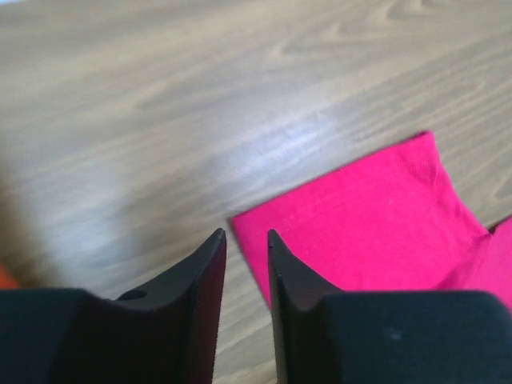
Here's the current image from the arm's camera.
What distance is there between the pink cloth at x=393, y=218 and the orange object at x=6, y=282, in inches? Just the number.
9.3

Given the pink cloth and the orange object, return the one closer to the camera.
orange object

